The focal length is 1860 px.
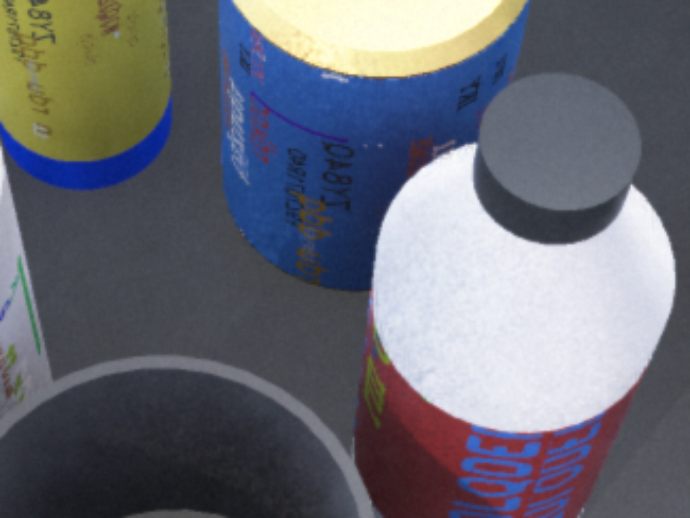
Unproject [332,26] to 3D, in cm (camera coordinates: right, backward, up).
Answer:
(-0.3, -41.3, 5.2)

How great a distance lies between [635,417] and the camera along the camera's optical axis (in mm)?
492

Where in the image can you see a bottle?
[508, 332]

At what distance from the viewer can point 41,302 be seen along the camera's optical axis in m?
0.500

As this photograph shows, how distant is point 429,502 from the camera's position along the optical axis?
1.411 feet

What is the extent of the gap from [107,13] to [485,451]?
0.145m

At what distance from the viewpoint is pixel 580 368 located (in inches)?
14.55

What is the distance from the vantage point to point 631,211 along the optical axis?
14.47 inches

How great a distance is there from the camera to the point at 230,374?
15.58 inches

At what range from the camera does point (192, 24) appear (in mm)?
546

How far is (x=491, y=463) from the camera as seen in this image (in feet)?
1.315

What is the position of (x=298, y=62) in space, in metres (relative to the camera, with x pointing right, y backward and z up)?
(-0.010, -0.415, 0.044)
